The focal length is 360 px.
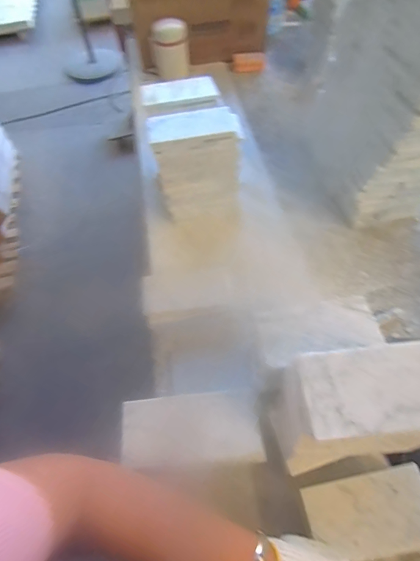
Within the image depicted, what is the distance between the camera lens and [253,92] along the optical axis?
1.073 m

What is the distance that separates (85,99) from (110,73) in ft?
0.838

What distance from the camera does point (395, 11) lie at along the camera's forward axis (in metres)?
0.553

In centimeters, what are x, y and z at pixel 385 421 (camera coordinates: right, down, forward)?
(14.9, 12.0, 30.2)

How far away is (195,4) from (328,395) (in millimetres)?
1090

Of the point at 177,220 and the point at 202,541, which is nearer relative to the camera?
the point at 202,541

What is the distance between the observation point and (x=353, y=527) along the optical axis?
0.429m

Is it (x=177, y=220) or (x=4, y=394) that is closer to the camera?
(x=177, y=220)

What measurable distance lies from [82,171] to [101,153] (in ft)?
0.478

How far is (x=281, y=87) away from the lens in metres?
1.085

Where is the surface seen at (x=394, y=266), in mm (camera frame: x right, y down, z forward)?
(377, -28, 727)

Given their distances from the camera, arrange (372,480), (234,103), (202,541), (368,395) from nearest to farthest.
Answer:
(368,395), (202,541), (372,480), (234,103)

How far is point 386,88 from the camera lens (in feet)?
1.962

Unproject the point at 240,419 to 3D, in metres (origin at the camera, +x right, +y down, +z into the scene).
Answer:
(0.038, 0.176, 0.449)

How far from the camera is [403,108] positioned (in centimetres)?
56.3

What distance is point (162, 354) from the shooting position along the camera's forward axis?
626 mm

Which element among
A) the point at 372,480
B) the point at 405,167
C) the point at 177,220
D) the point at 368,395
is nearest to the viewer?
the point at 368,395

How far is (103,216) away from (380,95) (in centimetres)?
163.5

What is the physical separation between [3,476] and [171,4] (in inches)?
44.80

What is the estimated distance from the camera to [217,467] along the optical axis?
431 millimetres

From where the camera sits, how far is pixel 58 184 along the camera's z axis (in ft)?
6.578

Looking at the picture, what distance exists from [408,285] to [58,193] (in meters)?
1.867

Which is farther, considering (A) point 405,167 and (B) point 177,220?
(B) point 177,220
